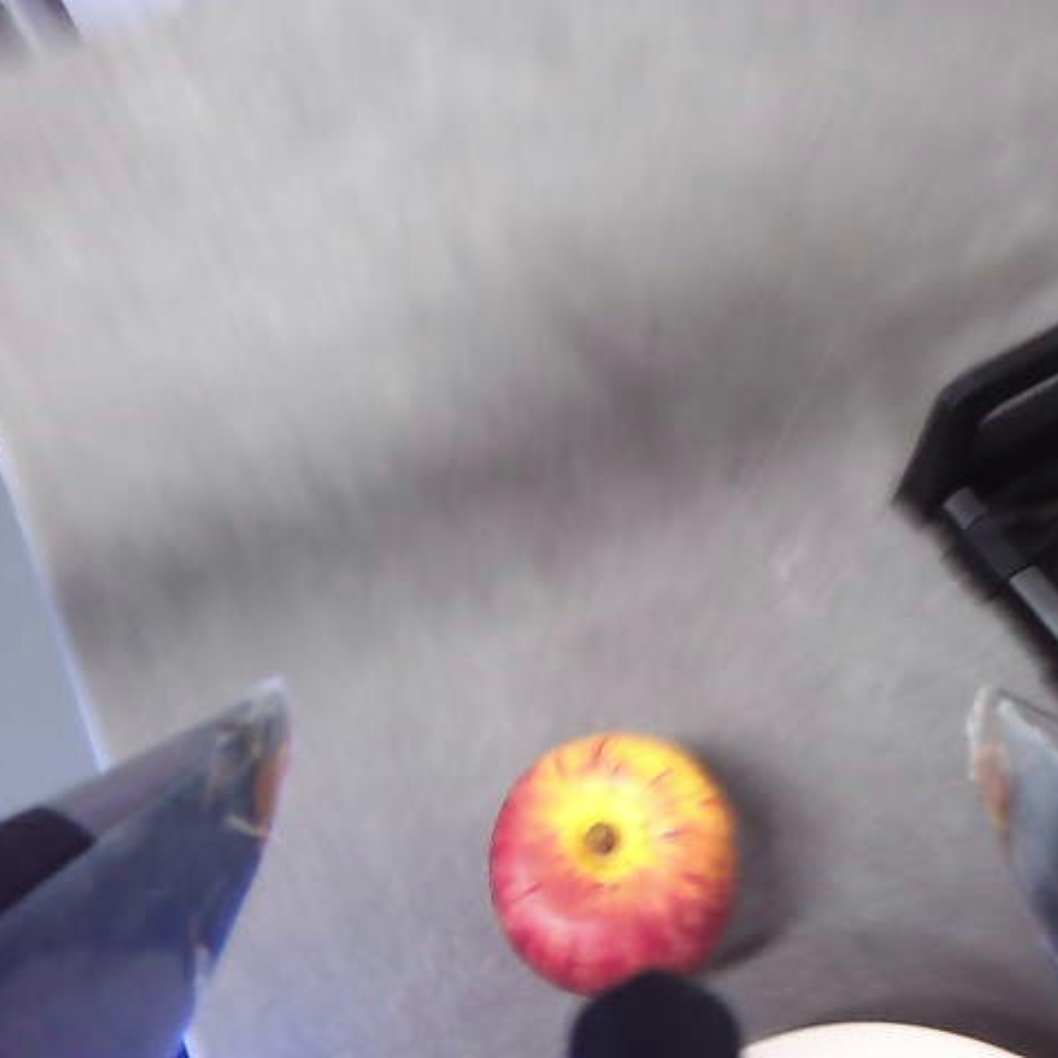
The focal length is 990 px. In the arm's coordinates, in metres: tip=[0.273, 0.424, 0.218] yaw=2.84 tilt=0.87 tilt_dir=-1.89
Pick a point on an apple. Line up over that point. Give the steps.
Apple: at (616, 856)
Going straight down, the gripper lands at: (622, 886)
Error right in the image ≈ -0.001 m
Error up in the image ≈ 0.008 m
Image right, in the arm's axes = (cos(yaw), sin(yaw)) = (cos(2.84), sin(2.84)) = (-0.955, 0.297)
Image up, in the arm's axes = (-sin(yaw), cos(yaw)) = (-0.297, -0.955)
Move = error right × image right + error up × image up = -0.001 × (-0.955, 0.297) + 0.008 × (-0.297, -0.955) = (-0.001, -0.008) m
New position = tip + move = (0.273, 0.424) + (-0.001, -0.008) = (0.272, 0.416) m
Distance to move = √((-0.001)² + (-0.008)²) = 0.008 m
Already lined up (within 0.02 m)? 0.008 < 0.02, so yes
